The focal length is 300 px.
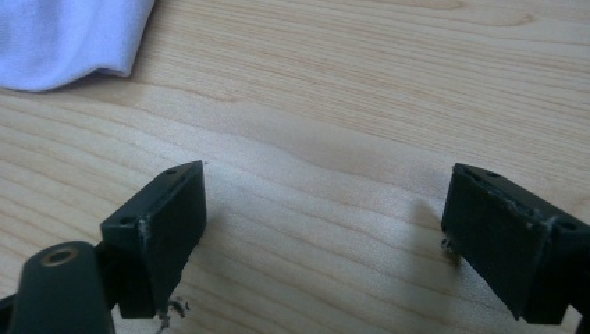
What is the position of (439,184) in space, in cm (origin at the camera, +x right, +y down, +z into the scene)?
(5.2, 0.6, 10.9)

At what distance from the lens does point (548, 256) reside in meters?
0.06

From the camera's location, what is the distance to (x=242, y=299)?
0.09m

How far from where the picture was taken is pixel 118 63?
125 millimetres

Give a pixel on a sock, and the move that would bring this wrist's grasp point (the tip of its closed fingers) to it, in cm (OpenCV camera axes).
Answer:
(70, 38), offset (-11.1, -6.5, 2.5)

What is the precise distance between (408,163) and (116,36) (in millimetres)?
131

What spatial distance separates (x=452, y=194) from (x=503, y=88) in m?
0.08

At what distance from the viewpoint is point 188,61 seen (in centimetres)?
13.8

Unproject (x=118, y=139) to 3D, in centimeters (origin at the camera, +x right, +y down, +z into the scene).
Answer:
(-6.9, -1.1, 11.8)

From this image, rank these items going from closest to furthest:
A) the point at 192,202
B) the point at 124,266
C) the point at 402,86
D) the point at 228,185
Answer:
the point at 124,266 → the point at 192,202 → the point at 228,185 → the point at 402,86

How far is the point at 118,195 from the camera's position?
0.11 meters

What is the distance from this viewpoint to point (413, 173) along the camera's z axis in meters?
0.11

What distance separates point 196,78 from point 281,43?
43mm

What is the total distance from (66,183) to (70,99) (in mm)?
41

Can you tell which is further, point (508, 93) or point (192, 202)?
point (508, 93)

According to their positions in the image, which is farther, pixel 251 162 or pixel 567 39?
pixel 567 39

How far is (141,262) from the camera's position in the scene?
6.1 centimetres

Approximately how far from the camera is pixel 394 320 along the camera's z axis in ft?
0.29
